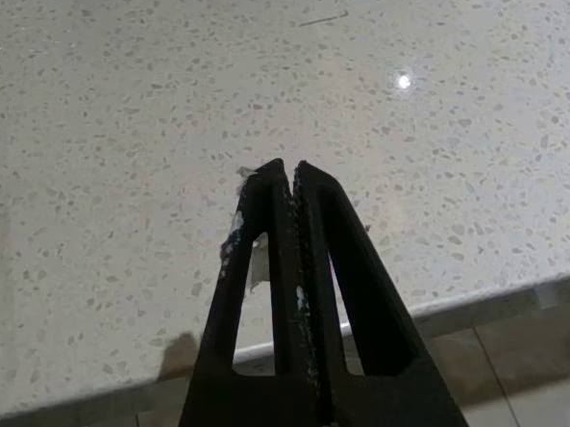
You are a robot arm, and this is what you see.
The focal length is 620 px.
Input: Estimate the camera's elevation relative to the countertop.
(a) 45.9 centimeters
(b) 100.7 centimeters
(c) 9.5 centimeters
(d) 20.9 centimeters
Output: (d) 20.9 centimeters
